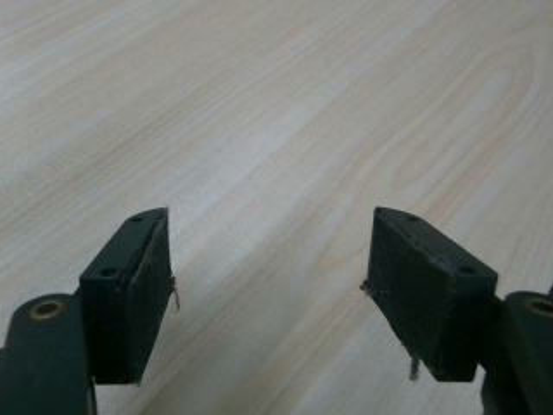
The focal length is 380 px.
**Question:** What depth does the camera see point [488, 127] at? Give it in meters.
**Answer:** 0.180

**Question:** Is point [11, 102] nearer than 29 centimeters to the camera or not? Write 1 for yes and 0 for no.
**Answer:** 1

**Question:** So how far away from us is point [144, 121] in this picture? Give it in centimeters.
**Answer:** 14.4

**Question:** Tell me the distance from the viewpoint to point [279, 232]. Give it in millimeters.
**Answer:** 136

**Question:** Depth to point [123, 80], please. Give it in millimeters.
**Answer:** 150

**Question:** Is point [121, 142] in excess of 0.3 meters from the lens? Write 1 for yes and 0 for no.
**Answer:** 0

